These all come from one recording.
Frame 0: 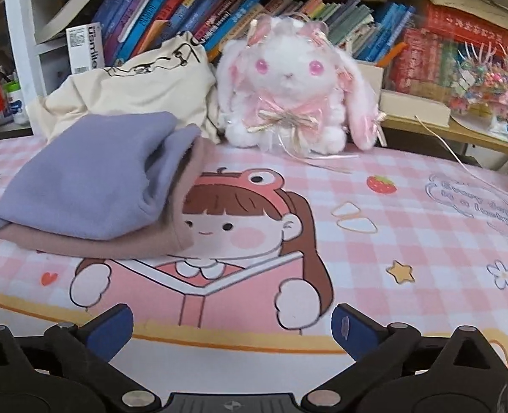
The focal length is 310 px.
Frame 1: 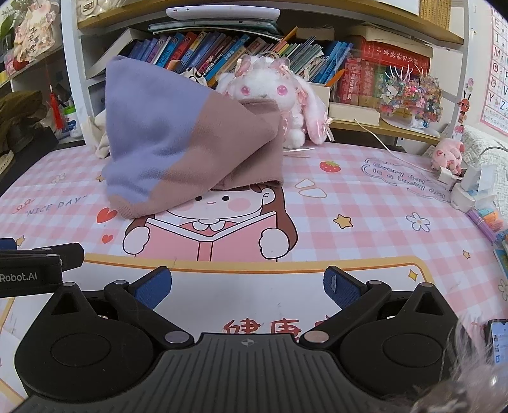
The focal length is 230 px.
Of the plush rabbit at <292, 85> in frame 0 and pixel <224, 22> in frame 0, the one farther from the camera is pixel <224, 22> in frame 0.
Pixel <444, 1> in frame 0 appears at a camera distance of 36.0 centimeters.
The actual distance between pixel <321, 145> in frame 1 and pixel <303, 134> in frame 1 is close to 5.9 centimeters.
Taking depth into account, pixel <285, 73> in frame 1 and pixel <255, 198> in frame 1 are 22.7 centimeters apart.
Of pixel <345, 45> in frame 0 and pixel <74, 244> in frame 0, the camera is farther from pixel <345, 45> in frame 0.
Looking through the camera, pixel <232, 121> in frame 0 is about 39.4 centimeters away.
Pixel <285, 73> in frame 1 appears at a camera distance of 35.0 centimeters.
